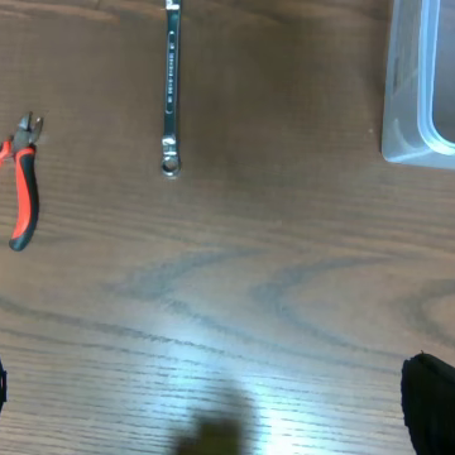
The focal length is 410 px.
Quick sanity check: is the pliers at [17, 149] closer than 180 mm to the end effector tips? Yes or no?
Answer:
no
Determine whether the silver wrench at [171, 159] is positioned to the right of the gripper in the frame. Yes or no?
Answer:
no
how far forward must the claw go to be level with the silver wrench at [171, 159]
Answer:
24.7 cm
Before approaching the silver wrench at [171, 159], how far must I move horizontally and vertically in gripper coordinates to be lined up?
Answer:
2.6 cm to the left, then 2.3 cm down
